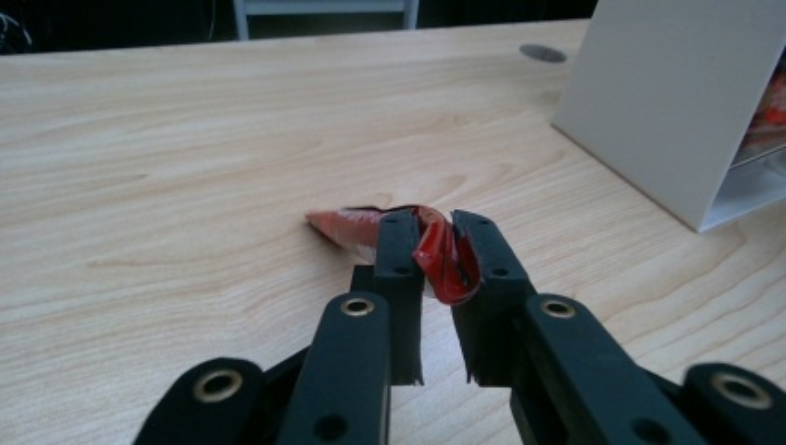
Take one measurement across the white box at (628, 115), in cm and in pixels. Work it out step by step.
Real size ≈ 11.5 cm
Edges: (557, 115), (751, 115)
Size in the image = 751 - 557 = 194 px
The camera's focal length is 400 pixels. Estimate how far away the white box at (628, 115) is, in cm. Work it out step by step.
Distance = focal length · real size / size in the image = 400 · 11.5 / 194 = 23.7 cm
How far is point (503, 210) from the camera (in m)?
0.223
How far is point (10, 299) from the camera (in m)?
0.154
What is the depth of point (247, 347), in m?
0.150
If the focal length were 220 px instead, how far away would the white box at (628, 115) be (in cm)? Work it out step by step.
Distance = focal length · real size / size in the image = 220 · 11.5 / 194 = 13.0 cm
